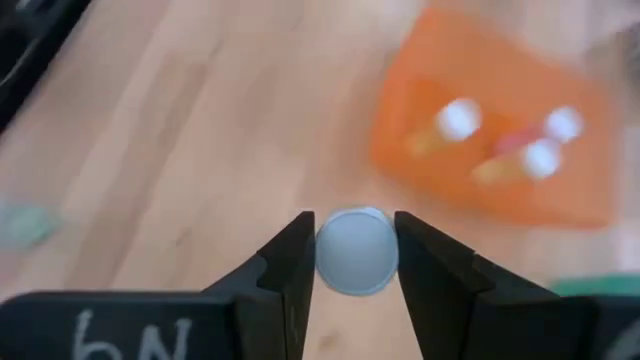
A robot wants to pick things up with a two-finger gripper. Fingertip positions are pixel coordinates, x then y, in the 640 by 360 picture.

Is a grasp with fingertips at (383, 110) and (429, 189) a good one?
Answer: No

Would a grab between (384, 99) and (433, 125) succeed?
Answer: No

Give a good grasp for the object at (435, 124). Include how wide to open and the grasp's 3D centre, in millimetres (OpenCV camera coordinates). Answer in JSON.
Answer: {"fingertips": [[425, 105], [456, 156]], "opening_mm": 47, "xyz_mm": [94, -39, 250]}

